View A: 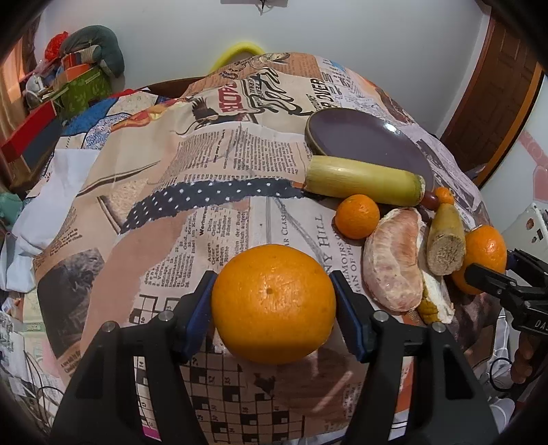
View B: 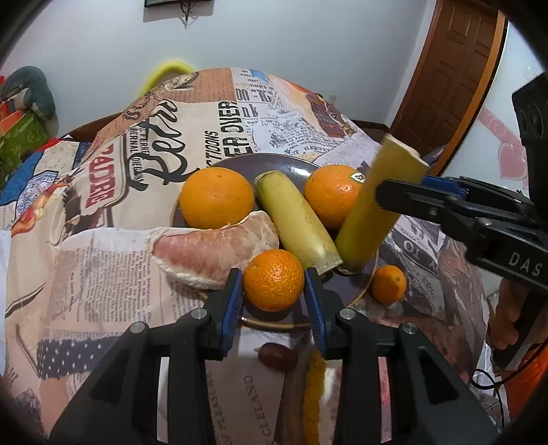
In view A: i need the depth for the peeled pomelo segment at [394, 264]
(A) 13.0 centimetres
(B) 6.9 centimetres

(A)

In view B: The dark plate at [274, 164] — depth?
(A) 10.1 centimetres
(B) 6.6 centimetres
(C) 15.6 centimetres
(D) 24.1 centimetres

(D)

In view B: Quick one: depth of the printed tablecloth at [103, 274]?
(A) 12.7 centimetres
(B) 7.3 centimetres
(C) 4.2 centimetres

(A)

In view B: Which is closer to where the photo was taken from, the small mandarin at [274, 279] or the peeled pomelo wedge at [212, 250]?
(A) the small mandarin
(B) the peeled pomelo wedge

(A)

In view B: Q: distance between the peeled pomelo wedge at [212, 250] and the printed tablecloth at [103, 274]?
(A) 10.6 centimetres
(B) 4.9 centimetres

(A)

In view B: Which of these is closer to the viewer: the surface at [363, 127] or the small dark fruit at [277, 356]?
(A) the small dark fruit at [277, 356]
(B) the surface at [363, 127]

(A)

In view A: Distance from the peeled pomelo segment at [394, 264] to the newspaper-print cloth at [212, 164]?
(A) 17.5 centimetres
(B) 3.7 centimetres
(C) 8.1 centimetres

(A)

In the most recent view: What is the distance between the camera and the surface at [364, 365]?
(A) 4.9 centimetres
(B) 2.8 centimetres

(A)

